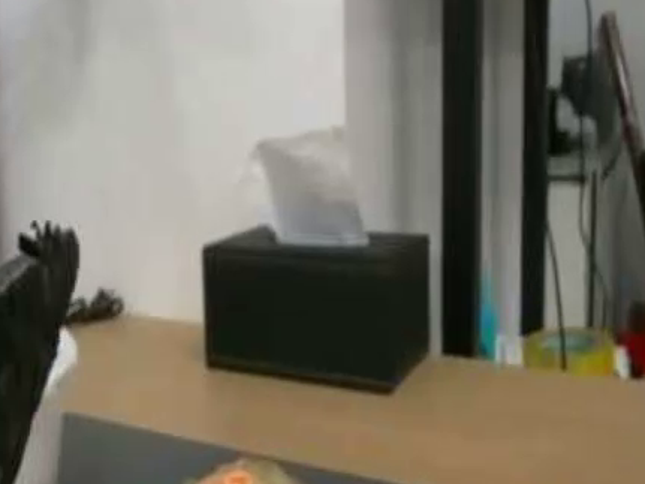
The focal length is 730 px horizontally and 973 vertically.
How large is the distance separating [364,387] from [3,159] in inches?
24.58

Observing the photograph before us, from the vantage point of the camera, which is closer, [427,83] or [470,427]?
[470,427]

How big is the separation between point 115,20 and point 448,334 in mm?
507

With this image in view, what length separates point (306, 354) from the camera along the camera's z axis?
0.696 m

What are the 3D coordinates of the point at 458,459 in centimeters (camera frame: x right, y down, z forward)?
(10.3, 12.2, 54.6)

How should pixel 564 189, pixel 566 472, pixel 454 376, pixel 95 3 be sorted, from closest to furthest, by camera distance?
1. pixel 566 472
2. pixel 454 376
3. pixel 95 3
4. pixel 564 189

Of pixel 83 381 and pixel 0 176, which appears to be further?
pixel 0 176

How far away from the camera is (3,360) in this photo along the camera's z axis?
0.097 m

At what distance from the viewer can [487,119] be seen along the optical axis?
1.218m

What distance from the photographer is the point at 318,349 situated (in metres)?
0.691

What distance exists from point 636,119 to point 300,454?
2417mm

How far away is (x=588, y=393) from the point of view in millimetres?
653

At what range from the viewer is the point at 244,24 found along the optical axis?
832 millimetres

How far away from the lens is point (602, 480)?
506 millimetres

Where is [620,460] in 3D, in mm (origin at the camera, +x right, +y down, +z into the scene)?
(219, 120, 532)

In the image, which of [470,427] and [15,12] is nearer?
[470,427]

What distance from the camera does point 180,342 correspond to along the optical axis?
82.2cm

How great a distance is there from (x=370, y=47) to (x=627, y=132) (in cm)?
195.4

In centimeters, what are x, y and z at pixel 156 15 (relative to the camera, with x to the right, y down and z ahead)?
(-20.0, -20.6, 88.4)

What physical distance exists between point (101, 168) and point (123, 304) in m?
0.135

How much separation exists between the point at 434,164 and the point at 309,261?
395mm

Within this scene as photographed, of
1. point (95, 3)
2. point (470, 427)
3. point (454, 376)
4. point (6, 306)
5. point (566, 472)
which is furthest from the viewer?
point (95, 3)

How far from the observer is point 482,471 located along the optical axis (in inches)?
20.66
